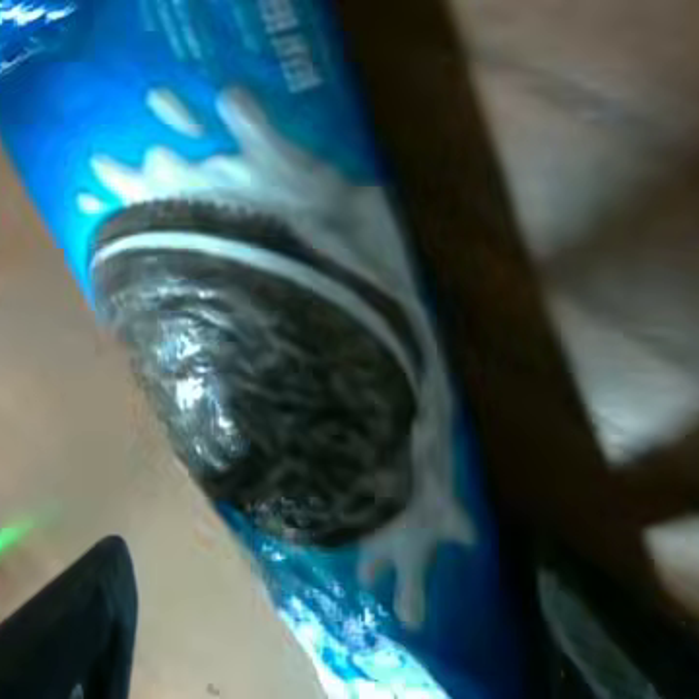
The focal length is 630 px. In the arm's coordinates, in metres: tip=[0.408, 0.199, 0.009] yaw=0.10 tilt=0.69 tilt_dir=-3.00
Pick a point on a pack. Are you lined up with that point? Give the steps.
Pack: at (272, 350)
Where the gripper would land if lowered straight down: (385, 505)
Gap right in the picture: about 0.001 m
Gap up in the picture: about 0.042 m
Picture right, in the arm's axes = (cos(yaw), sin(yaw)) = (cos(0.10), sin(0.10)) = (0.995, 0.100)
Picture up, in the arm's axes = (-sin(yaw), cos(yaw)) = (-0.100, 0.995)
Move = gap right * picture right + gap up * picture up = 0.001 * (0.995, 0.100) + 0.042 * (-0.100, 0.995) = (-0.003, 0.042) m
Goal = tip + move = (0.408, 0.199) + (-0.003, 0.042) = (0.405, 0.241) m
Length of the move = sqrt((-0.003)^2 + 0.042^2) = 0.042 m
Lined up (within 0.02 m)? 0.042 >= 0.02, so no
